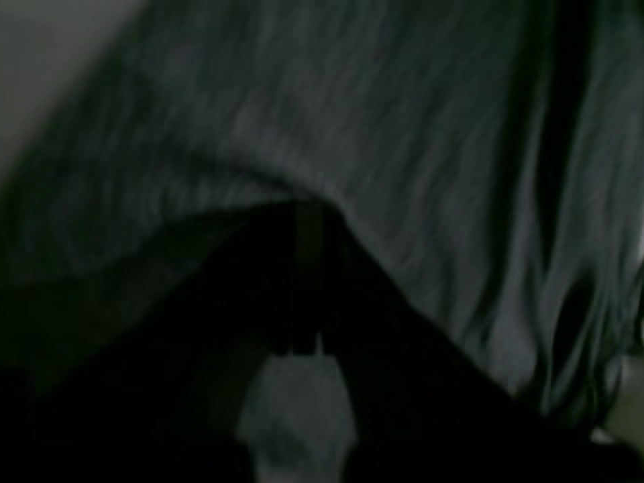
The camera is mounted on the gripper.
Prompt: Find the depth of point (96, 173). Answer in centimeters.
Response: 7.6 cm

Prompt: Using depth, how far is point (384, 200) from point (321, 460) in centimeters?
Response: 11.9 cm

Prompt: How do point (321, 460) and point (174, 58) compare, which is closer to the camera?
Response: Point (174, 58)

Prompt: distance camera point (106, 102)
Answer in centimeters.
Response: 7.2 cm

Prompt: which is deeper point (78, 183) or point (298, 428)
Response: Point (298, 428)

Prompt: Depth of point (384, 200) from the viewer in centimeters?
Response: 12.8 cm

